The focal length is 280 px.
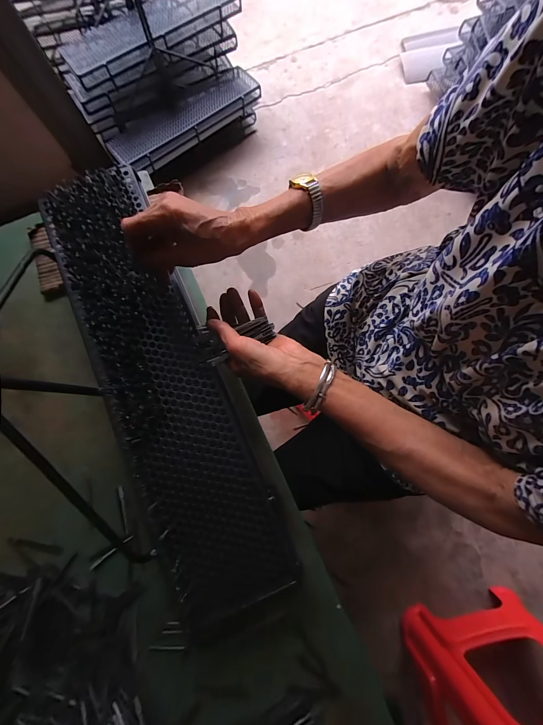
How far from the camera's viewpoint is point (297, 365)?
282mm

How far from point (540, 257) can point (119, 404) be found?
15.72 inches

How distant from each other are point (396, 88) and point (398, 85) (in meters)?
0.01

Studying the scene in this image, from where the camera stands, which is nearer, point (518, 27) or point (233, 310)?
point (518, 27)

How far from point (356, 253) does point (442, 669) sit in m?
1.29

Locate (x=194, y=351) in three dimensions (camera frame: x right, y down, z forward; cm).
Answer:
(-9.9, -1.4, 35.7)

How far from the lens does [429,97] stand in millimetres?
1249

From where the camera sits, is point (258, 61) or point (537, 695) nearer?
point (537, 695)

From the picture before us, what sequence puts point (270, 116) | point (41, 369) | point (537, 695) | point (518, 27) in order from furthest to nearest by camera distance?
point (270, 116)
point (537, 695)
point (41, 369)
point (518, 27)

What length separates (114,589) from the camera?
0.37 metres

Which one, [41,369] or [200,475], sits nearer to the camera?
[200,475]

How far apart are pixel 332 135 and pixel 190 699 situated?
1.74 meters

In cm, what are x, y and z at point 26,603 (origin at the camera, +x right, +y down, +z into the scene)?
(-31.7, 31.2, 36.0)

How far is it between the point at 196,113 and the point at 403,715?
209.3 cm

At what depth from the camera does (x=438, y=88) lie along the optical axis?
126.7 centimetres

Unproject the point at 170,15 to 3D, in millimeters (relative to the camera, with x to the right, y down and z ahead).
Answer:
(-376, -1288, 1031)

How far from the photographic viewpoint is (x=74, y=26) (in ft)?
3.55

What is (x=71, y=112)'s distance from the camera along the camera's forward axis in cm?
97.8

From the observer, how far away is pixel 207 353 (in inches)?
13.85

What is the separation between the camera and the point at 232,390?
0.41 metres

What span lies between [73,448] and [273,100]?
1634 mm

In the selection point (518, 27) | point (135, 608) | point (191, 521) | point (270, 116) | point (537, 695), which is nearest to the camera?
point (518, 27)

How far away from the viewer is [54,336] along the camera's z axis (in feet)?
1.41
